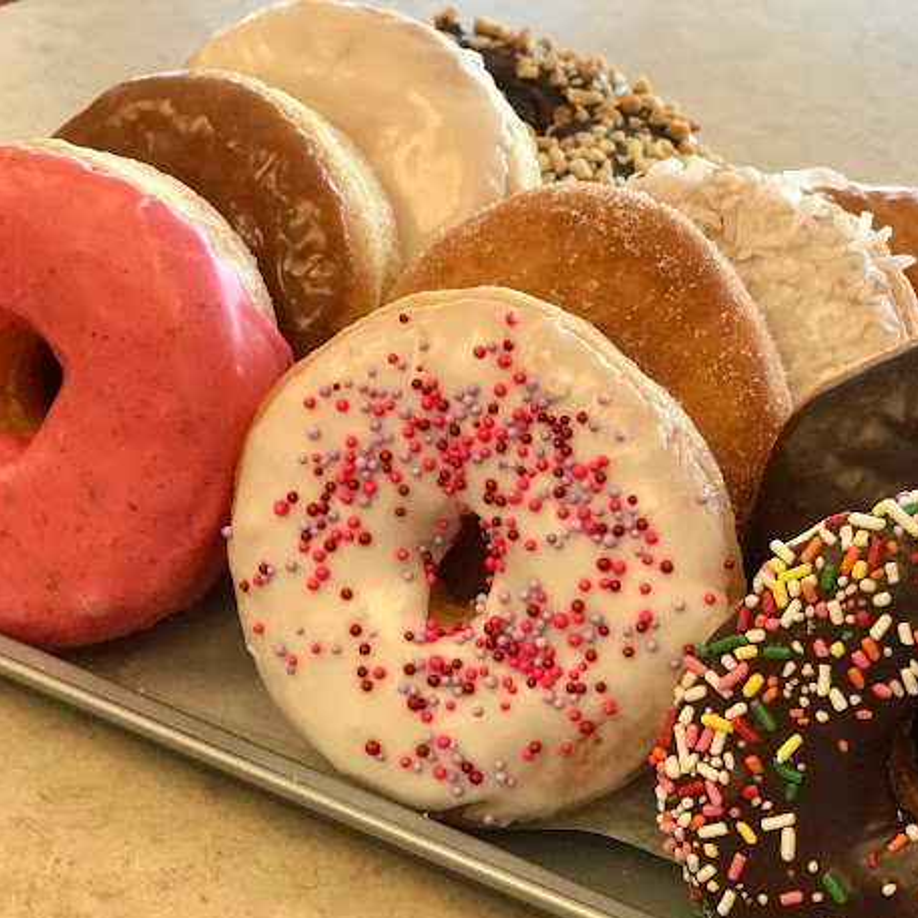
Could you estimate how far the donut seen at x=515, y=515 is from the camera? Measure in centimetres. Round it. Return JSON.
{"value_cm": 38}
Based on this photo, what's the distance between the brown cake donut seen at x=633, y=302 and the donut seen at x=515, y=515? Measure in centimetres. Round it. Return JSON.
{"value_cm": 5}
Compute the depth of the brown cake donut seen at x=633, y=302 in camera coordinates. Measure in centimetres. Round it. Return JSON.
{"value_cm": 40}
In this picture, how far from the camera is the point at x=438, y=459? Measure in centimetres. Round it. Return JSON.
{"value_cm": 38}
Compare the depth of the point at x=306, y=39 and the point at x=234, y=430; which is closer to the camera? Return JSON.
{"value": "point at x=234, y=430"}
